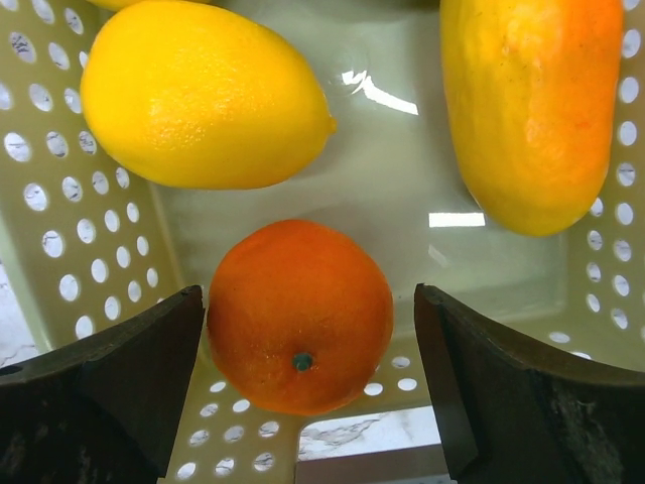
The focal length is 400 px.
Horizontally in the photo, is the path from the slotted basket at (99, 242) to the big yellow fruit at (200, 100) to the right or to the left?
Right.
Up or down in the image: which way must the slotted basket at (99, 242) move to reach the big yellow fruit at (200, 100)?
Up.
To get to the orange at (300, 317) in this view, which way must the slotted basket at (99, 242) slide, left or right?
Right.
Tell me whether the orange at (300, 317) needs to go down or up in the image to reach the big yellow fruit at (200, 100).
Up.
